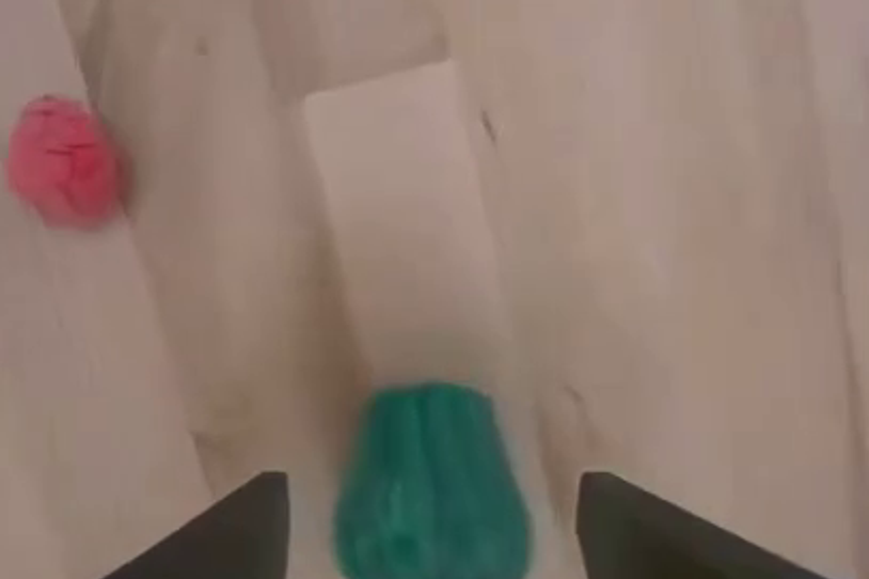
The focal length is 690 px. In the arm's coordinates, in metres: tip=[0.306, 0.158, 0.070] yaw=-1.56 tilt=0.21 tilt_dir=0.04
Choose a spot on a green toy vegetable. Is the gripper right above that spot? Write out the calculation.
Green toy vegetable: pixel (428, 507)
Spot straight below the gripper: (423, 418)
Error right in the picture ≈ 0.001 m
Error up in the picture ≈ -0.020 m
Picture right, in the arm's axes = (cos(yaw), sin(yaw)) = (cos(-1.56), sin(-1.56)) = (0.011, -1.000)
Picture up, in the arm's axes = (-sin(yaw), cos(yaw)) = (1.000, 0.011)
Move = error right × picture right + error up × picture up = 0.001 × (0.011, -1.000) + (-0.020) × (1.000, 0.011) = (-0.020, -0.001) m
Target = tip + move = (0.306, 0.158) + (-0.020, -0.001) = (0.286, 0.157) m
Distance to move = √((-0.020)² + (-0.001)²) = 0.02002 m
Lined up (within 0.02 m)? 0.02002 ≥ 0.02, so no
